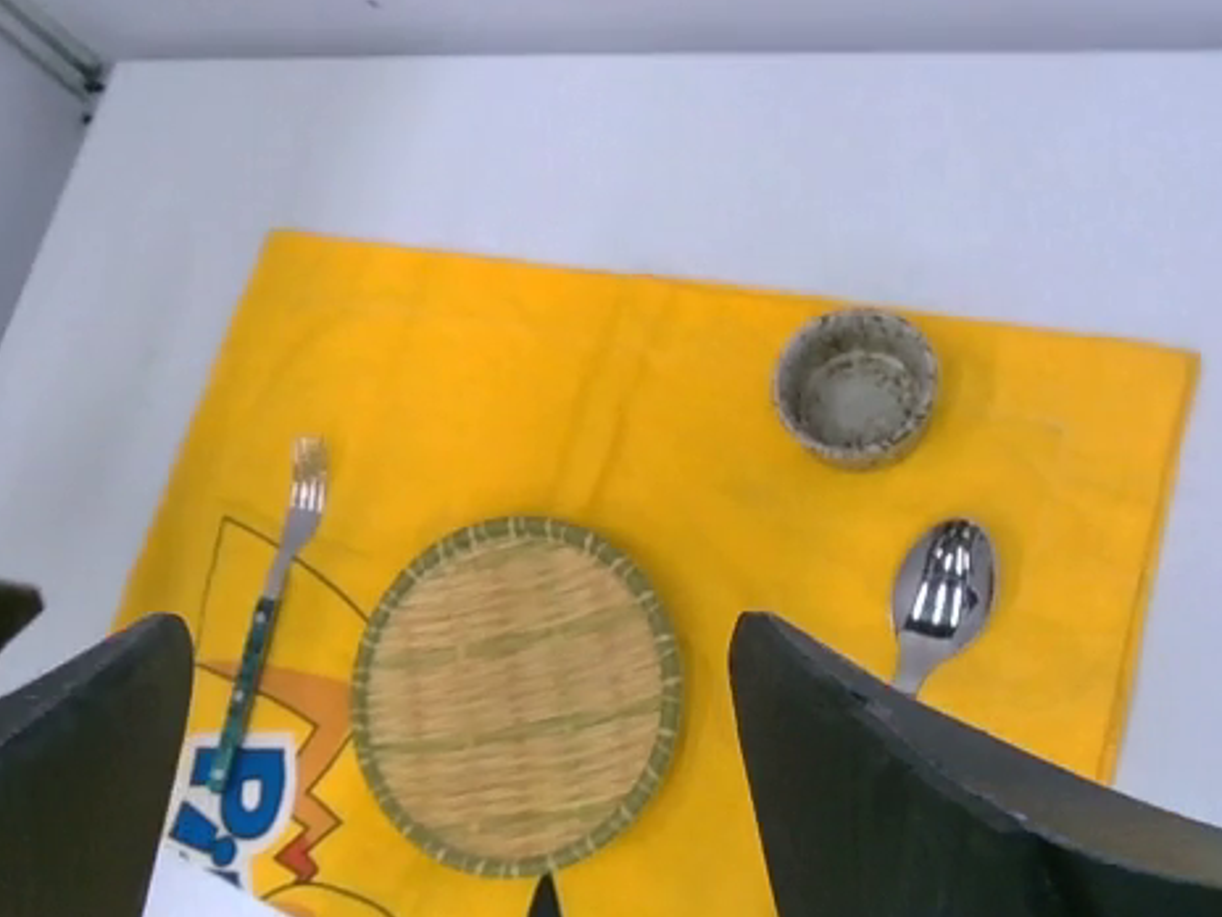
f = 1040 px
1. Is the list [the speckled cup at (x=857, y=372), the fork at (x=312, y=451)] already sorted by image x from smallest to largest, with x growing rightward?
no
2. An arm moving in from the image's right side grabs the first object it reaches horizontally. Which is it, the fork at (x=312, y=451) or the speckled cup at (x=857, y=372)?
the speckled cup
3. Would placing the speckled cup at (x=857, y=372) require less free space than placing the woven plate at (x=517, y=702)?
yes
